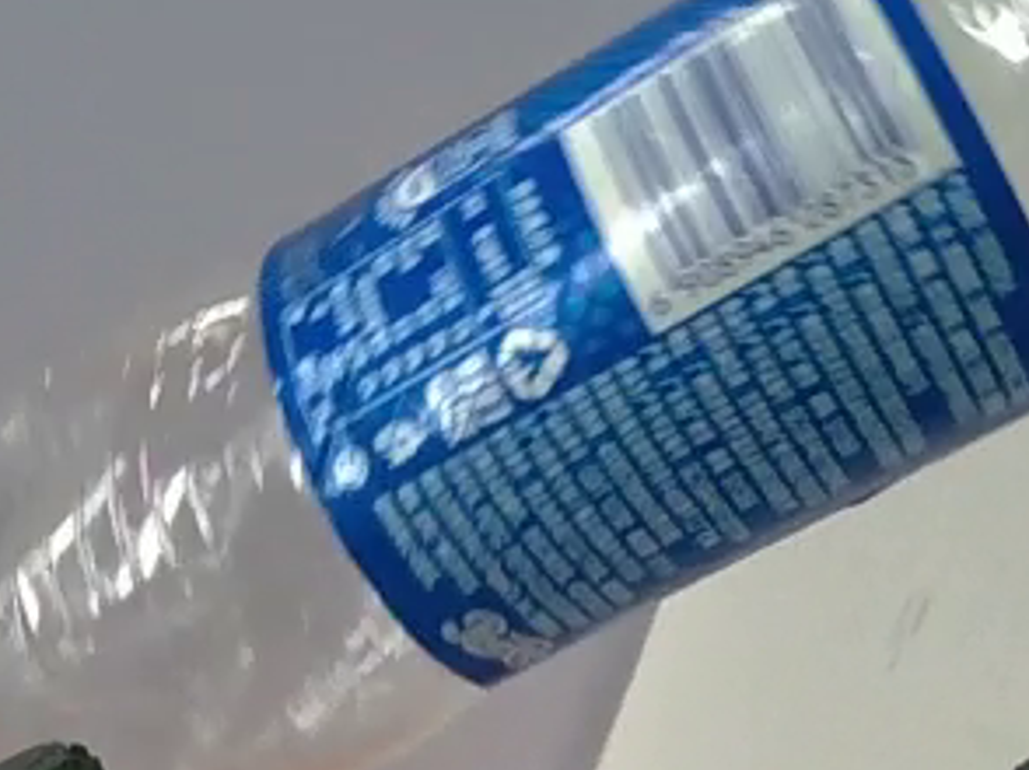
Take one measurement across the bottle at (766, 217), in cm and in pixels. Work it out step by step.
True size ≈ 5.2 cm
Edges: (662, 15), (899, 475)
Size in pixels = √((899 − 662)² + (475 − 15)²) = 517 px
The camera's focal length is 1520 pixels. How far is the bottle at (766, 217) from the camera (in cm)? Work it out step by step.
Distance = focal length × true size / size in pixels = 1520 × 5.2 / 517 = 15.3 cm
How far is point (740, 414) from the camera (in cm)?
14.8
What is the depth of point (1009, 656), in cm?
61.6
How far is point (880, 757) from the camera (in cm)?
65.5
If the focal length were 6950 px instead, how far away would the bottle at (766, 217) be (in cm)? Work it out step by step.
Distance = focal length × true size / size in pixels = 6950 × 5.2 / 517 = 69.9 cm
